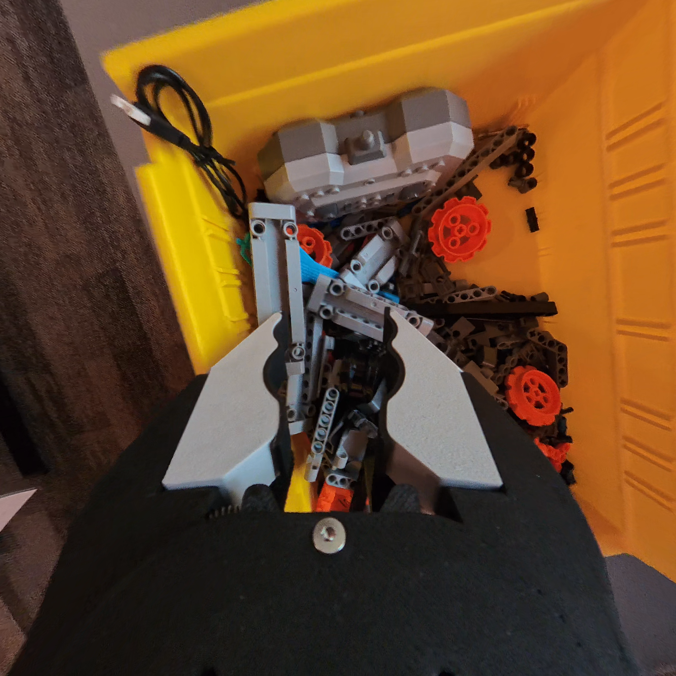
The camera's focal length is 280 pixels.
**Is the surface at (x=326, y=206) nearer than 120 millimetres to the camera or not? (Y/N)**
N

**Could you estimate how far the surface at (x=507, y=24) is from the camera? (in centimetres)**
Close to 11.0 centimetres.

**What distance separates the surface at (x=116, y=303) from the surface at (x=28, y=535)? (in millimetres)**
About 997 millimetres.

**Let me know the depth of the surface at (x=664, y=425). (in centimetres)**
Approximately 14.2 centimetres.

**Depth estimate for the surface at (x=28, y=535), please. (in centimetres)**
Somewhere near 108.7 centimetres.

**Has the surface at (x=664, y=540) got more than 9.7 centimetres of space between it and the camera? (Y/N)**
Y

